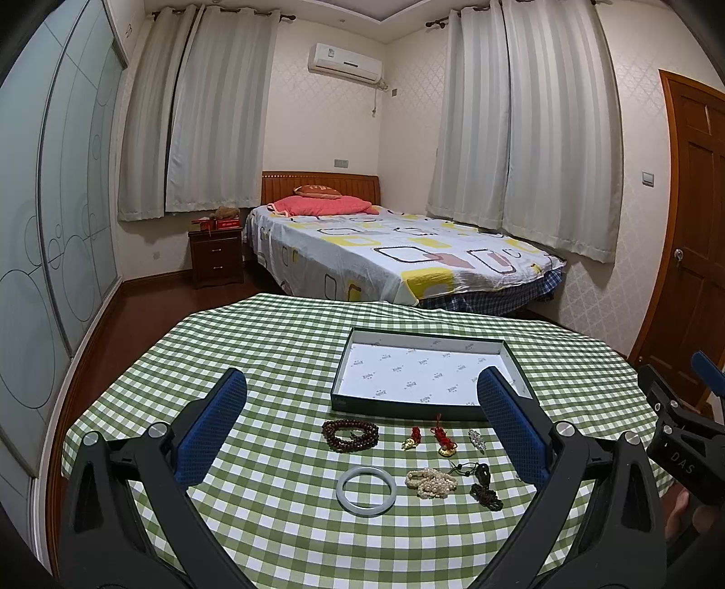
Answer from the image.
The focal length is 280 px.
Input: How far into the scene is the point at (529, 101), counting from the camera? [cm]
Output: The point at (529, 101) is at a depth of 139.1 cm.
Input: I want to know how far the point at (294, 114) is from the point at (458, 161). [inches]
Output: Going straight from the point at (294, 114) to the point at (458, 161) covers 65.7 in.
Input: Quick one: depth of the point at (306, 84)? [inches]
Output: The z-distance from the camera to the point at (306, 84) is 89.0 in.
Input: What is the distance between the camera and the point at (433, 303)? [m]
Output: The point at (433, 303) appears at a camera distance of 0.897 m.
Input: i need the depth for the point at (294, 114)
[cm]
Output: The point at (294, 114) sits 234.9 cm from the camera.
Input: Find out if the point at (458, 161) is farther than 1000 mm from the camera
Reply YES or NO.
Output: YES.
